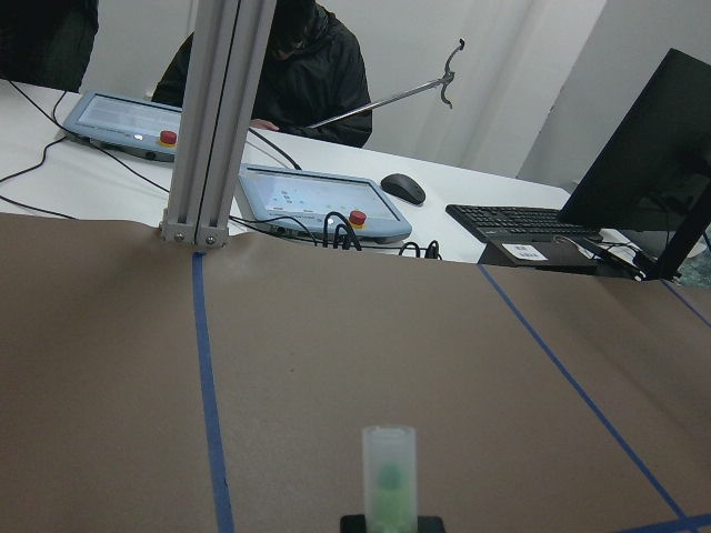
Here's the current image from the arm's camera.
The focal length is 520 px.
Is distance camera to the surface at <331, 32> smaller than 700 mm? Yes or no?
No
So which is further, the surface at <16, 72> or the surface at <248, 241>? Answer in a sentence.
That's the surface at <16, 72>.
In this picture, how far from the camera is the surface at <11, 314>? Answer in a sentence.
It's about 408 mm away.
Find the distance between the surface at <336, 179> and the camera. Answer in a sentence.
It's 1049 mm away.
